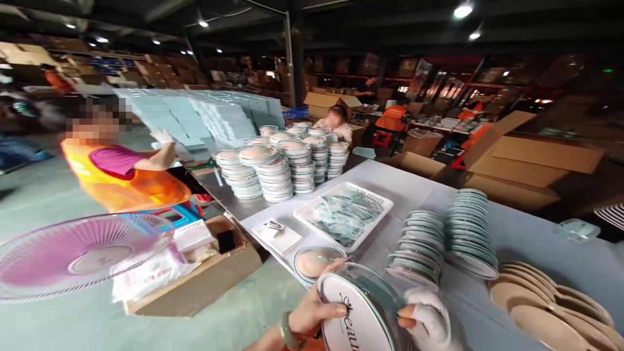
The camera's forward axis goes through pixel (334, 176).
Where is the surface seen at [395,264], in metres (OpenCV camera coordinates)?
(0.209, 0.401, 0.530)

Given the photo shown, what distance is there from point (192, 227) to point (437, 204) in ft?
4.805

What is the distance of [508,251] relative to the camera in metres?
0.668

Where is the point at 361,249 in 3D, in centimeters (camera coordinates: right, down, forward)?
(11.2, 40.5, 65.3)

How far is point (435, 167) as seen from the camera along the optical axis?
6.408ft

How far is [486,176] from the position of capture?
1577 mm

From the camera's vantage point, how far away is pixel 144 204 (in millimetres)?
1093

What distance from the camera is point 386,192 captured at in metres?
1.000

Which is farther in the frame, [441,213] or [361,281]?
[441,213]

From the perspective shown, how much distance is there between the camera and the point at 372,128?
12.185ft

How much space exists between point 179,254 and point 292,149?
878 millimetres

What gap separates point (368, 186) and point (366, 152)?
2.795 ft

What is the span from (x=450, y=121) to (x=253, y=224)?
13.714 ft

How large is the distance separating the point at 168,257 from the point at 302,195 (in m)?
0.708

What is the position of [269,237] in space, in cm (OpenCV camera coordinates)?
(-26.3, 31.8, 61.6)

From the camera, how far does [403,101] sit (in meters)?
3.029

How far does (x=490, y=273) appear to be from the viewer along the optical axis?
0.571 m

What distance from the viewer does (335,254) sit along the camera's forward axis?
20.45 inches

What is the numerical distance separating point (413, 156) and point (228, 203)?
213.8 cm
